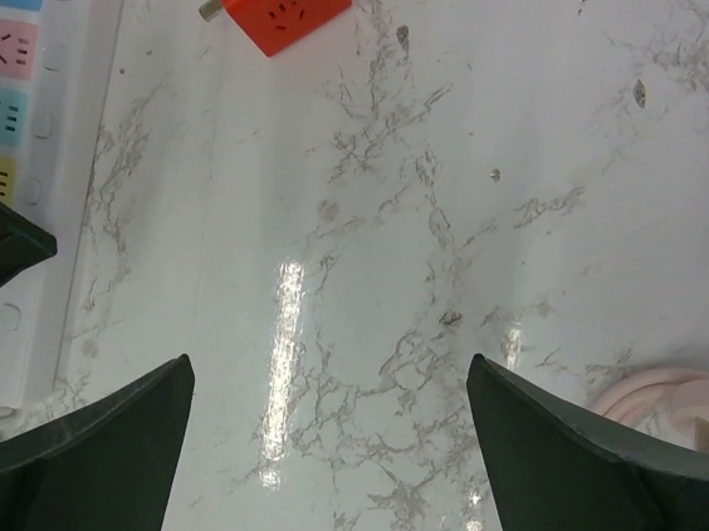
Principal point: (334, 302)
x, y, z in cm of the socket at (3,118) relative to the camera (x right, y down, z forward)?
(-21.2, -11.8, 31.1)
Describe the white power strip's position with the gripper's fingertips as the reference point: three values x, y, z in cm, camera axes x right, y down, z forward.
(-17.6, -17.9, 15.4)
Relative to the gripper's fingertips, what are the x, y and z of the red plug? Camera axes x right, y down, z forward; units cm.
(-3.1, -17.3, 11.8)
